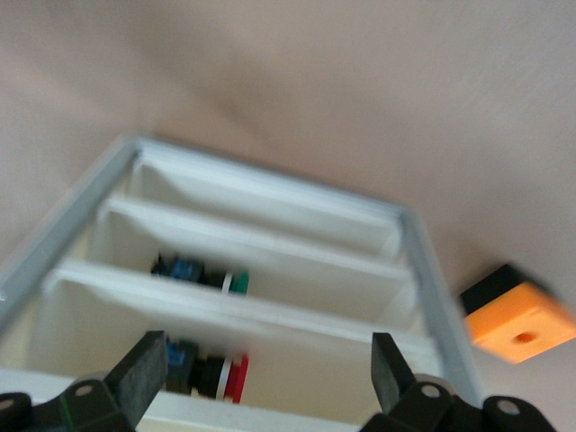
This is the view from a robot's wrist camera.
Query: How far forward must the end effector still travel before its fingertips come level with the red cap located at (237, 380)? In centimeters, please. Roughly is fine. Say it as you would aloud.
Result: Eight centimetres.
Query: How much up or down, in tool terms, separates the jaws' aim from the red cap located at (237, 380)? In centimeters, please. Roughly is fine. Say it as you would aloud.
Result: Down: six centimetres.
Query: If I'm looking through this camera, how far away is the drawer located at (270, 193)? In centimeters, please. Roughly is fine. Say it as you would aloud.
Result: Thirty-three centimetres.
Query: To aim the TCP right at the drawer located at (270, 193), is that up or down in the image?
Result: Up.
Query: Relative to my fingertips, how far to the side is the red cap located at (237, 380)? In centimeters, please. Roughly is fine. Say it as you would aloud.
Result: Left: three centimetres.
